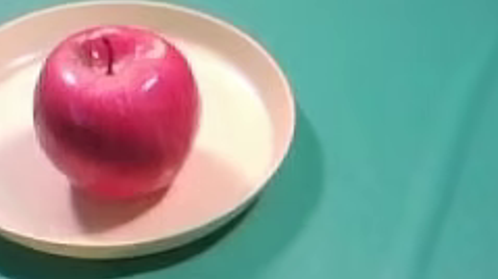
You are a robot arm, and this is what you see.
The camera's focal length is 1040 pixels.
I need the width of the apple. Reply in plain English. Width-wise, the apple comes in at 7.3cm.
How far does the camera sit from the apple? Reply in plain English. From the lens, the apple is about 45.5cm away.
